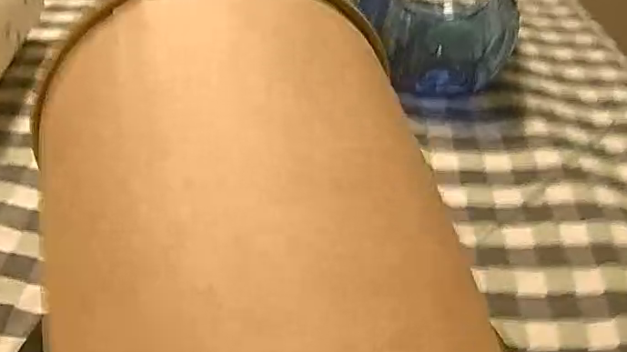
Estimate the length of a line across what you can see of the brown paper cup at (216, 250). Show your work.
Actual size ≈ 6.3 cm
Opposite edges: (45, 269), (452, 226)
Size in pixels = √((452 - 45)² + (269 - 226)²) = 409 px
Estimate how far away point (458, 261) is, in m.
0.079
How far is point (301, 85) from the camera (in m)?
0.087
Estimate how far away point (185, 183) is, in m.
0.075
